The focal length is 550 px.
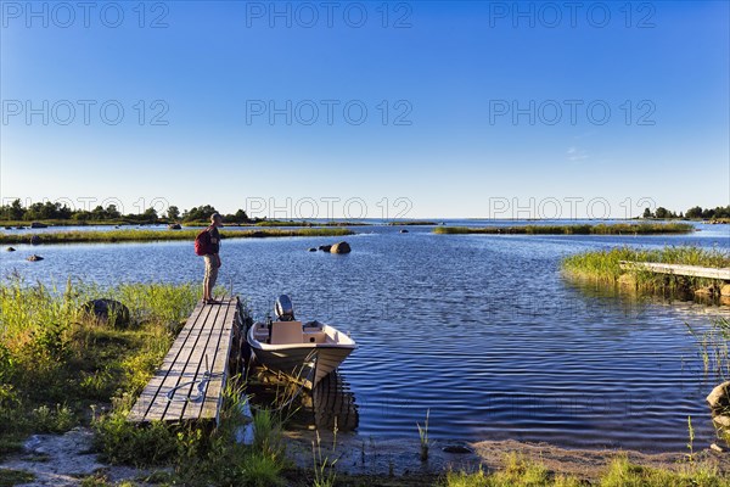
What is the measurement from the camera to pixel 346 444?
8953 millimetres

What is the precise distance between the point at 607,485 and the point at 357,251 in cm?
5412

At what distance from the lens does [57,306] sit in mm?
14617

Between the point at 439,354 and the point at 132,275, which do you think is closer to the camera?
the point at 439,354

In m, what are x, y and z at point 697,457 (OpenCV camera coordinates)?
(4.96, 3.18, 8.20)

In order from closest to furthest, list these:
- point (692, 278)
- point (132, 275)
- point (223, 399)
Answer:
point (223, 399) → point (692, 278) → point (132, 275)

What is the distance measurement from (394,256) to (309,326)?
39.0 m

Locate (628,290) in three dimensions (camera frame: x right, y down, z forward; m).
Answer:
(13.29, 2.36, 27.73)

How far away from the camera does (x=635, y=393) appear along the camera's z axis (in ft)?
37.9

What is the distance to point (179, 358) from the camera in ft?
34.1

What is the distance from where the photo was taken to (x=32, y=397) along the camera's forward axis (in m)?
8.80

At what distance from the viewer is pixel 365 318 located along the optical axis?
20.8 m

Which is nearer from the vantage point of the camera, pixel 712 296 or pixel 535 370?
pixel 535 370

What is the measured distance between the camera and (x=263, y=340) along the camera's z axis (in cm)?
1396

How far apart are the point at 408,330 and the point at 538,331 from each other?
170 inches

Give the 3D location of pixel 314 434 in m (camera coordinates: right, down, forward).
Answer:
(-0.89, 3.36, 9.69)

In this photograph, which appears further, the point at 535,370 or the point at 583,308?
the point at 583,308

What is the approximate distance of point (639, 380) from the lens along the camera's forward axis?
12.5 meters

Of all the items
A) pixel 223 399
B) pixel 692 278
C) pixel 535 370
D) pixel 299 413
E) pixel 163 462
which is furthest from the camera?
pixel 692 278

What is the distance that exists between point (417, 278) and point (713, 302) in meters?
15.9

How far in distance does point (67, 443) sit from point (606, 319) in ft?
59.6

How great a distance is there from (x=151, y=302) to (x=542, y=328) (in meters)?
13.1

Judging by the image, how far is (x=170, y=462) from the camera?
649 cm
